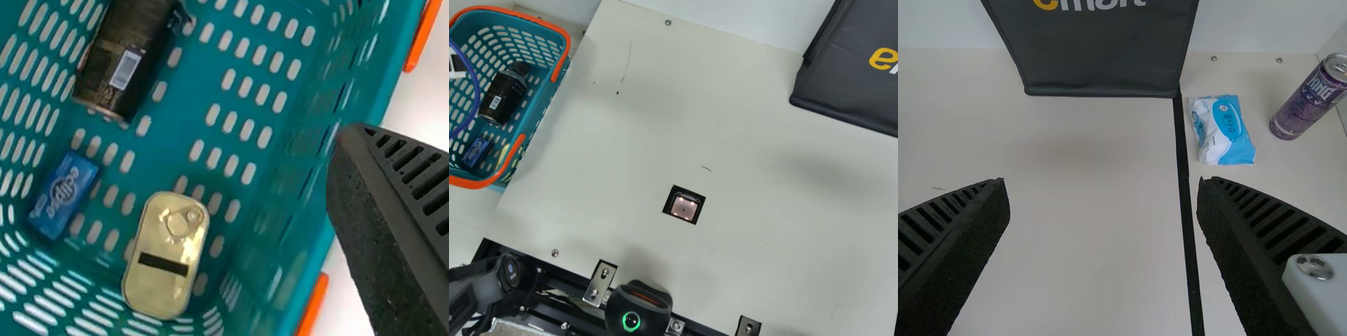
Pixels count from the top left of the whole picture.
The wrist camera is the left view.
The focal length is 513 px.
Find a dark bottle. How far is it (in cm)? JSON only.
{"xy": [132, 47], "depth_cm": 43.9}
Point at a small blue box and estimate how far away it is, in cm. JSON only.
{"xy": [62, 193], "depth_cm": 46.5}
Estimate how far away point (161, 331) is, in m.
0.395
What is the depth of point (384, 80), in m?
0.288
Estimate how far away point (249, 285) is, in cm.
36.1
